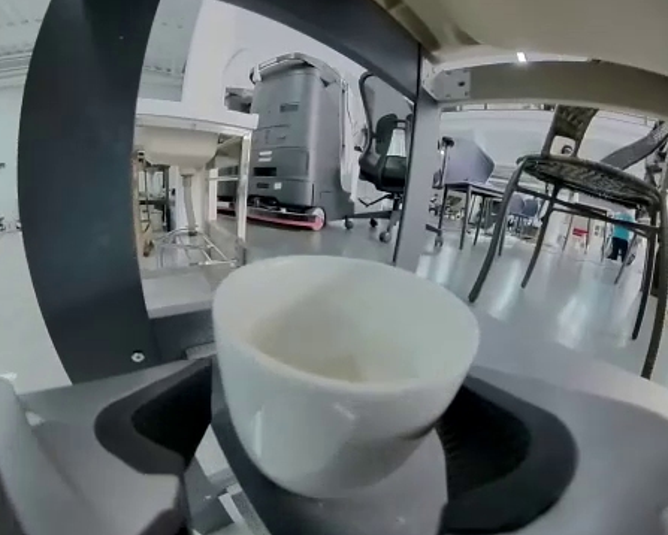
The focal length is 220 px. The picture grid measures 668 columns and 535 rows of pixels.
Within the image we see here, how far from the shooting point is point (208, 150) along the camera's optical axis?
2.256 ft

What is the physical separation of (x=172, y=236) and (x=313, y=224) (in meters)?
0.805

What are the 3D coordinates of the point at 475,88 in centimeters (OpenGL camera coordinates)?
(18.3, 21.9, -21.2)

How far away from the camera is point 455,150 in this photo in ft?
4.788

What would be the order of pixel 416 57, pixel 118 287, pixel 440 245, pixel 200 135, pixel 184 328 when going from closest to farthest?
1. pixel 118 287
2. pixel 184 328
3. pixel 416 57
4. pixel 200 135
5. pixel 440 245

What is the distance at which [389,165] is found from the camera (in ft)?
3.883

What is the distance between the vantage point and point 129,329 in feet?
0.357

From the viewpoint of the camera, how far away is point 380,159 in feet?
3.929

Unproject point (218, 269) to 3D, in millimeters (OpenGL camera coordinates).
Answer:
(-439, -12, -804)

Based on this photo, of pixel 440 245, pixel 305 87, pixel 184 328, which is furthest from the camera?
pixel 440 245

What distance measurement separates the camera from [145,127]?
1.600 ft

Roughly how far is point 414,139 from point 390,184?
1.065 m

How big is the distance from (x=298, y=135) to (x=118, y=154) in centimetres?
122.8

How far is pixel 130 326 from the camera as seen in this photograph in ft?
0.357

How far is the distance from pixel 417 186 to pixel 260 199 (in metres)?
1.190

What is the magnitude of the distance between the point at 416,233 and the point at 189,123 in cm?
74.0

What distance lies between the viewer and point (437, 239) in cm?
134.4

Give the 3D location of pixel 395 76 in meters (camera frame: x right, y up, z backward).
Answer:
(0.069, 0.202, -0.194)

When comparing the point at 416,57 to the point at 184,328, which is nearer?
the point at 184,328

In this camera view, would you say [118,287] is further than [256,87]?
No

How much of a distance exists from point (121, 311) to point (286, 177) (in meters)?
1.214

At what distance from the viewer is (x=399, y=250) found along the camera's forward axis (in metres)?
0.287

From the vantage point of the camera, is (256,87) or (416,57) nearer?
(416,57)
